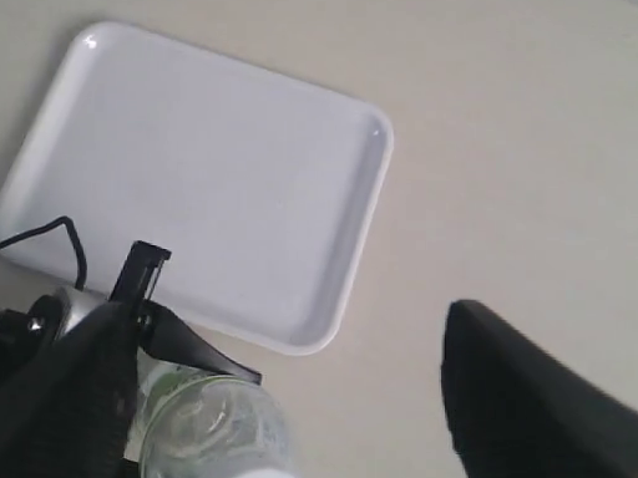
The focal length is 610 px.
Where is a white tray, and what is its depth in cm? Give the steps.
Pixel: (199, 153)
Opposite edges: (31, 130), (363, 240)
Span in pixels = sqrt((363 - 31)^2 + (240 - 130)^2) = 350 px
True span: about 26.1 cm
Depth = focal length * true span / span in pixels = 610 * 26.1 / 350 = 45.5 cm
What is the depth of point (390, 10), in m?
0.518
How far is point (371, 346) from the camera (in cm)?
43.6
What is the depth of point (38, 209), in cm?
45.1
